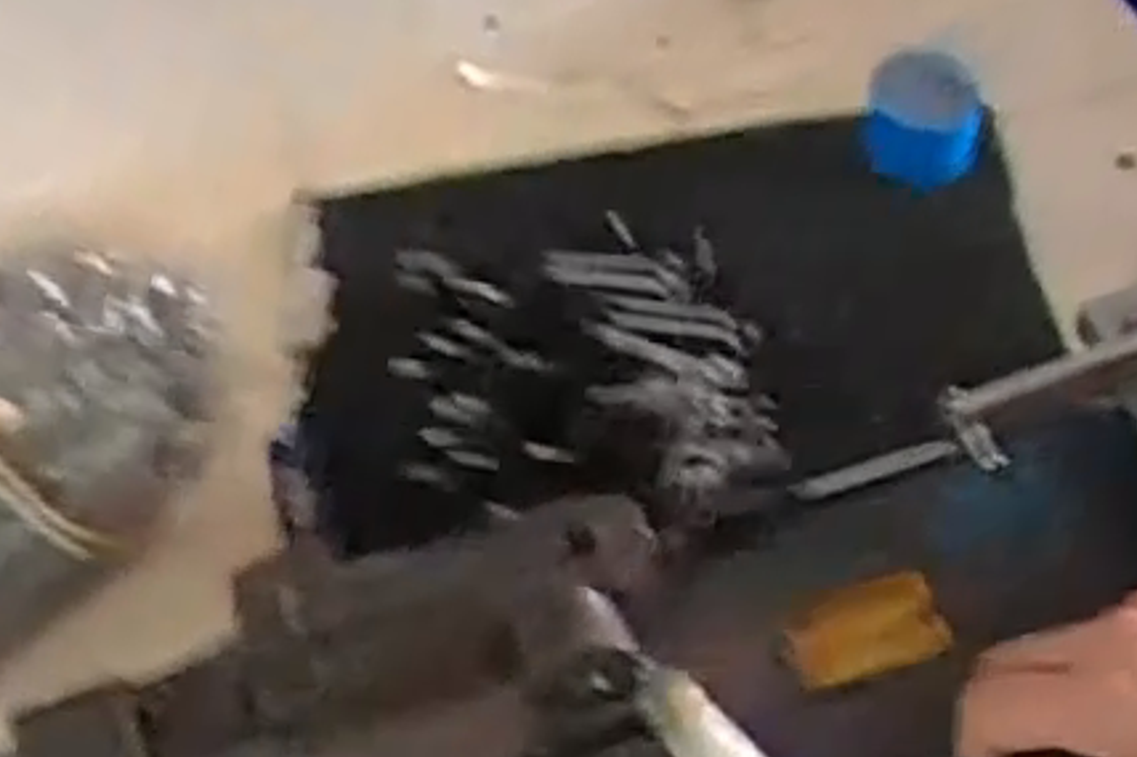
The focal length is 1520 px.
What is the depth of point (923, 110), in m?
0.643
